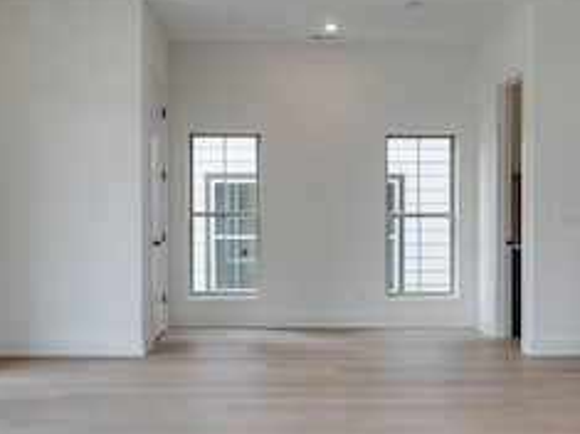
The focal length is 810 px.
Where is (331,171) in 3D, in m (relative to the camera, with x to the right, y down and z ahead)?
(0.45, -0.48, 8.87)

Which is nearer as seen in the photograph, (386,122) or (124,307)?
(124,307)

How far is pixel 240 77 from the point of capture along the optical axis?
29.0 feet

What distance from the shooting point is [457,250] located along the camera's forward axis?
898 centimetres

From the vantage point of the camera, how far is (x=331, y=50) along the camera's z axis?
887 centimetres

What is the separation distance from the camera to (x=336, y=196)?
8855mm

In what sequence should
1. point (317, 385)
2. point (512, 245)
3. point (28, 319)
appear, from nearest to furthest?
1. point (317, 385)
2. point (28, 319)
3. point (512, 245)

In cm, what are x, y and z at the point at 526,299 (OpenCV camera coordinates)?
(206, 73, 710)

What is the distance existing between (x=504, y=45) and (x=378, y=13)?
1.32 meters

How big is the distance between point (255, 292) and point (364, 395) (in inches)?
149

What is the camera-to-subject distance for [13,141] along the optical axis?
6.75m

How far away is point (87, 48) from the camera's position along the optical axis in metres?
6.79

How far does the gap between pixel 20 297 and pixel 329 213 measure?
3493 millimetres

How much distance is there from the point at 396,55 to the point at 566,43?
87.9 inches

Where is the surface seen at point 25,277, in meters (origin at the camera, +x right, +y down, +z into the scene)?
(-2.23, 0.52, 6.74)

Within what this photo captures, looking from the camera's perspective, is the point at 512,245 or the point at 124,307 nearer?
the point at 124,307

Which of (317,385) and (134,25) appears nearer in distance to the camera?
(317,385)

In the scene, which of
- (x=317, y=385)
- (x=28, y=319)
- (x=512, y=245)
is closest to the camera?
(x=317, y=385)

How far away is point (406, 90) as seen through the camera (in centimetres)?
892

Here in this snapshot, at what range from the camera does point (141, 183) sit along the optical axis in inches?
268

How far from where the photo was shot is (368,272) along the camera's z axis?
29.0ft

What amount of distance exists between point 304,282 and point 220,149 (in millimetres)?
1719

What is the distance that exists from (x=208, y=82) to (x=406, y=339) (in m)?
3.44
